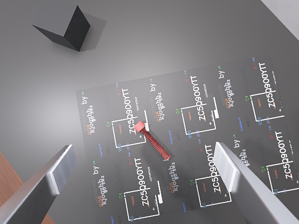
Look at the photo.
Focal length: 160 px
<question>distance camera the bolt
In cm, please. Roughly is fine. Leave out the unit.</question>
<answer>19</answer>
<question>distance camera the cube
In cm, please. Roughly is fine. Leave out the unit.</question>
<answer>18</answer>
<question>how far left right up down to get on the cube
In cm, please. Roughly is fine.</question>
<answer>9 to the left, 9 up</answer>
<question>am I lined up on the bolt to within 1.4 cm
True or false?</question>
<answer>False.</answer>
